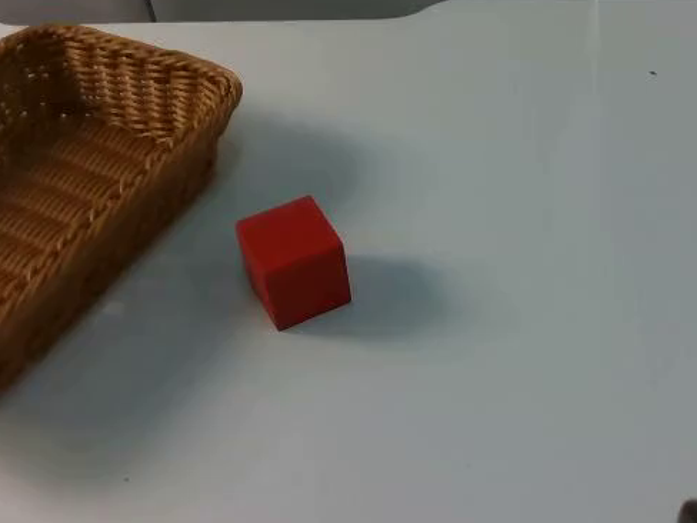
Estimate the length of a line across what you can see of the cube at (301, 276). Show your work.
Real size ≈ 6.7 cm
Opposite edges: (274, 208), (317, 315)
Size in pixels = √((317 - 274)² + (315 - 208)²) = 115 px
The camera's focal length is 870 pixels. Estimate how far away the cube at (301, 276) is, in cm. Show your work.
Depth = focal length × real size / size in pixels = 870 × 6.7 / 115 = 50.7 cm
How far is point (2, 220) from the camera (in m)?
0.582
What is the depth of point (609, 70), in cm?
67.2
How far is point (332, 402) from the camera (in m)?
0.476
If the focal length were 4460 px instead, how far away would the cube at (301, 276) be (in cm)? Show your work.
Depth = focal length × real size / size in pixels = 4460 × 6.7 / 115 = 259.8 cm
